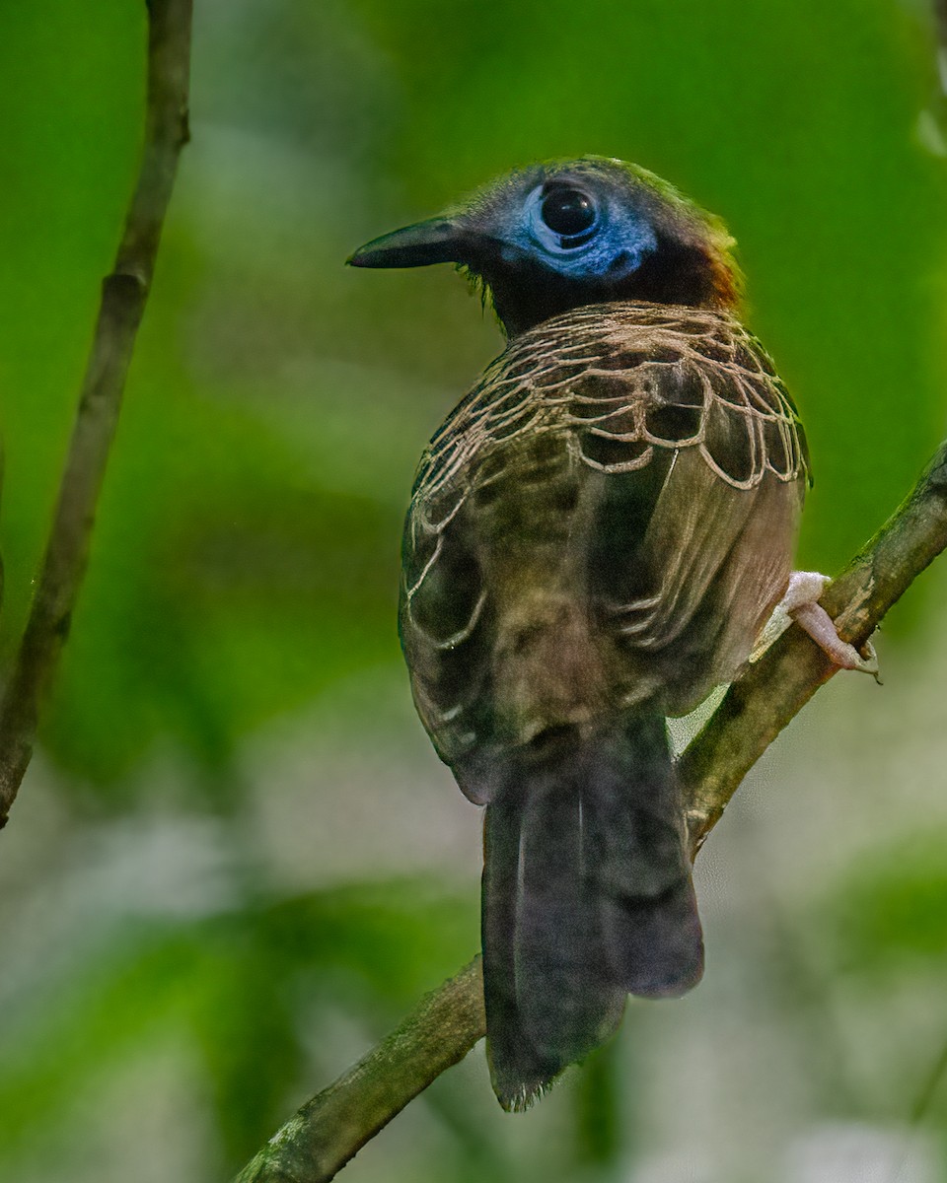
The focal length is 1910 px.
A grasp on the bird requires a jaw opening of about 6.9 cm.
